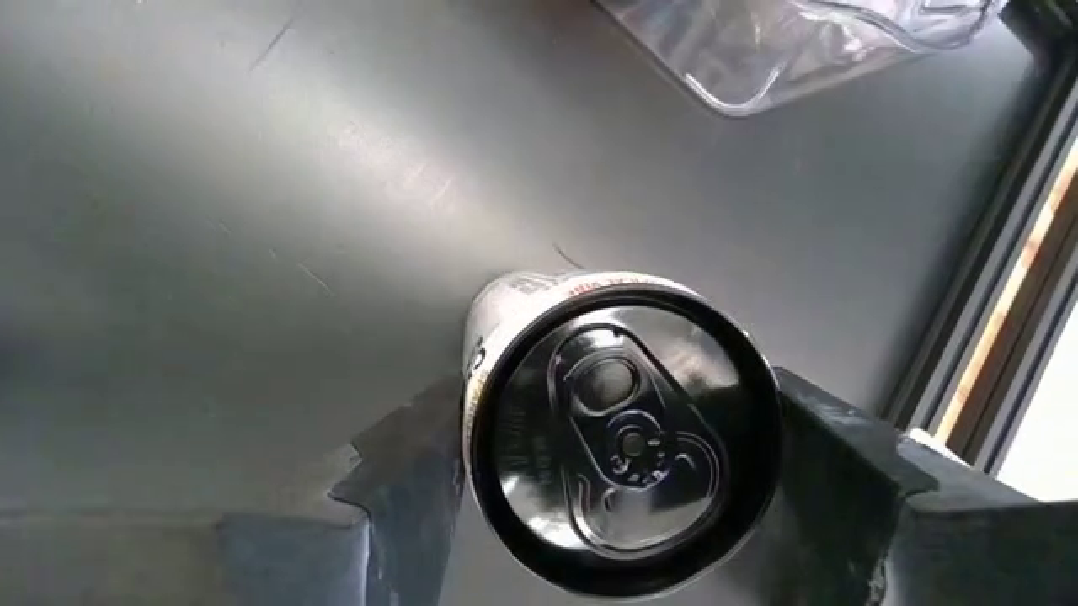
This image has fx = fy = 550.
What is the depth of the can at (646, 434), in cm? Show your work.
Physical size: about 5.2 cm
Edges: (462, 434), (780, 434)
Size in pixels = 780 - 462 = 318 px
Distance from the camera = focal length * physical size / size in pixels = 550 * 5.2 / 318 = 9.0 cm
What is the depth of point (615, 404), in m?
0.10
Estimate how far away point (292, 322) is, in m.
0.22
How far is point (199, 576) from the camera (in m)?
0.04
